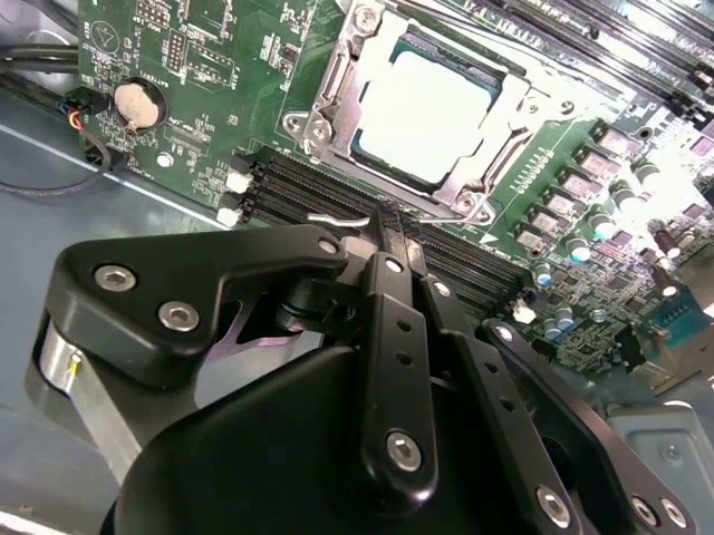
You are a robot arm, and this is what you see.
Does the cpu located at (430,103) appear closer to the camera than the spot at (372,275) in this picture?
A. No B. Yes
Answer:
A. No
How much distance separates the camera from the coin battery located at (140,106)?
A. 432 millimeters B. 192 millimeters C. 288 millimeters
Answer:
B. 192 millimeters
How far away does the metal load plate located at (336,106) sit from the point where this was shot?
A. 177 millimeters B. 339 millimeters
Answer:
A. 177 millimeters
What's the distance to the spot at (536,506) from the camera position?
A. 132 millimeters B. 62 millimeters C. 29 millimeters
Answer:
B. 62 millimeters
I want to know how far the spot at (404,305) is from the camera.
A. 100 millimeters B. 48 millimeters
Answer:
A. 100 millimeters
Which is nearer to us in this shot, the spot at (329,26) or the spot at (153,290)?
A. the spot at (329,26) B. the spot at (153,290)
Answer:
B. the spot at (153,290)
